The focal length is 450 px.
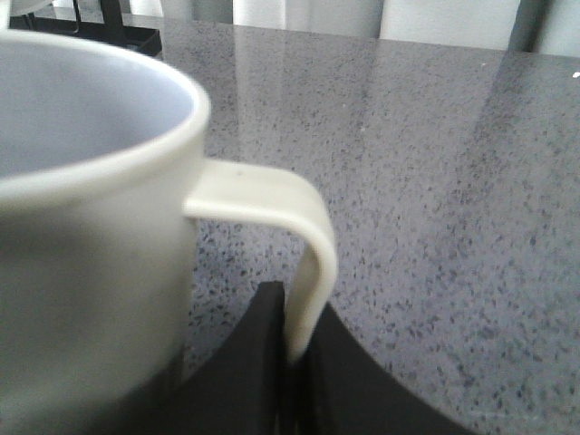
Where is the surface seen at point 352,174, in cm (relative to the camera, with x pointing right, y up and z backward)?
(3.5, 1.7, -23.4)

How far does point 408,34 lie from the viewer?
0.405 metres

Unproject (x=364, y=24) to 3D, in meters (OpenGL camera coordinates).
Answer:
(0.074, 0.172, -0.425)

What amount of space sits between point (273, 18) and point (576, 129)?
0.264m

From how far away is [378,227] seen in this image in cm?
20.2

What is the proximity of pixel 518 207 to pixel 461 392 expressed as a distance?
0.111 metres

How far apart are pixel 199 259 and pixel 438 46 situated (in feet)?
1.029

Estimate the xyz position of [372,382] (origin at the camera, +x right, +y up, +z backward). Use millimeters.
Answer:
(13, -27, -70)

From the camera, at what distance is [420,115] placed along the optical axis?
0.291 m

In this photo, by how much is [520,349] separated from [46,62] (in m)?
0.164

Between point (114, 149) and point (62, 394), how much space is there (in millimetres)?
53

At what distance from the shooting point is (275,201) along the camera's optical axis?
0.073m

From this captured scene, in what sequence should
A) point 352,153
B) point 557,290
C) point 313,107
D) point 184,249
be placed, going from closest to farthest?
point 184,249, point 557,290, point 352,153, point 313,107

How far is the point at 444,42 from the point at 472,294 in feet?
0.978

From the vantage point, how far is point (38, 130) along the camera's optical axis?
0.101m

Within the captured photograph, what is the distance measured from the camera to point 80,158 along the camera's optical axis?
0.105 meters

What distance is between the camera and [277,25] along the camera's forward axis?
1.354 ft

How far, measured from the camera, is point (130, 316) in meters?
0.074

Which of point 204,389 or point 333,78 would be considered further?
point 333,78

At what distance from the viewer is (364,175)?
0.767 feet

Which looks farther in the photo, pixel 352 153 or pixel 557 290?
pixel 352 153

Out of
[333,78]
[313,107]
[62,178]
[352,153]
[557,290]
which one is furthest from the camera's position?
[333,78]

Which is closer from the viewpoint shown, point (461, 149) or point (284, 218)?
point (284, 218)
